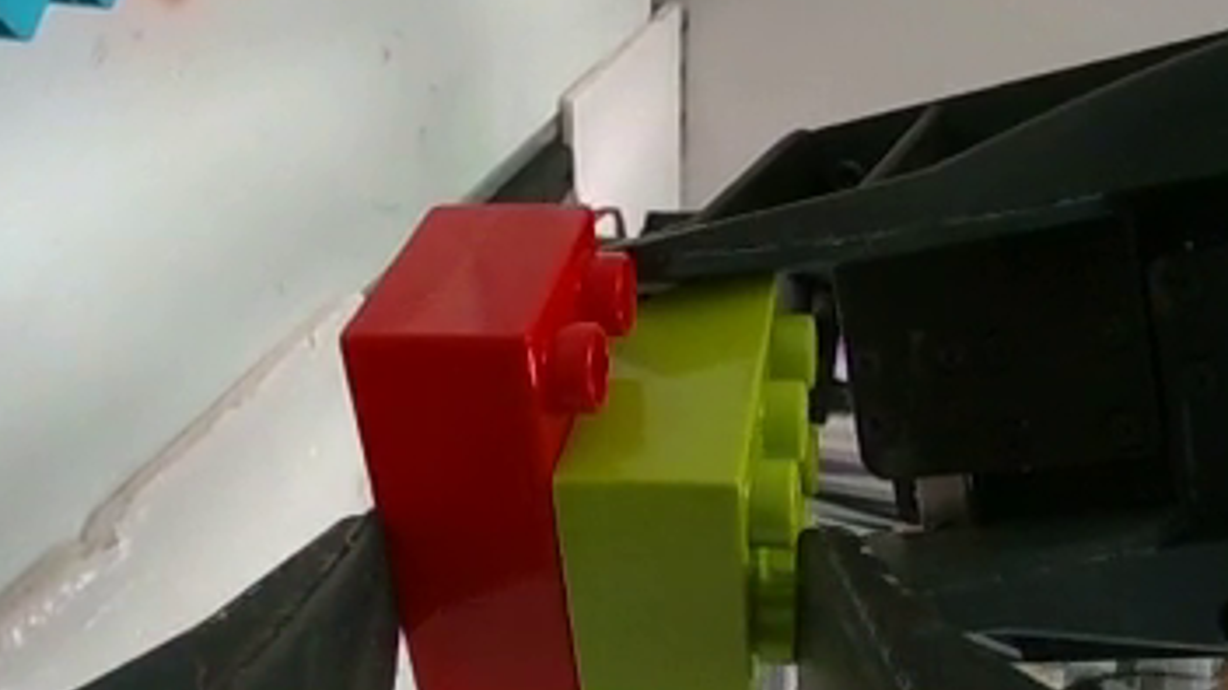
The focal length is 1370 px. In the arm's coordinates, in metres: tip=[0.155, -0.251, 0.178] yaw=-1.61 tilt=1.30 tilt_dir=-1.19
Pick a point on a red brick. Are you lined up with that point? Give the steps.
Red brick: pixel (463, 520)
Spot straight below the gripper: (618, 546)
Gap right in the image ≈ -0.009 m
Gap up in the image ≈ 0.008 m
Image right, in the arm's axes = (cos(yaw), sin(yaw)) = (cos(-1.61), sin(-1.61)) = (-0.039, -0.999)
Image up, in the arm's axes = (-sin(yaw), cos(yaw)) = (0.999, -0.039)
Move = gap right · image right + gap up · image up = -0.009 · (-0.039, -0.999) + 0.008 · (0.999, -0.039) = (0.008, 0.009) m
Target = tip + move = (0.155, -0.251) + (0.008, 0.009) = (0.163, -0.242) m
Distance to move = √(0.008² + 0.009²) = 0.012 m
Lined up (within 0.02 m)? 0.012 < 0.02, so yes
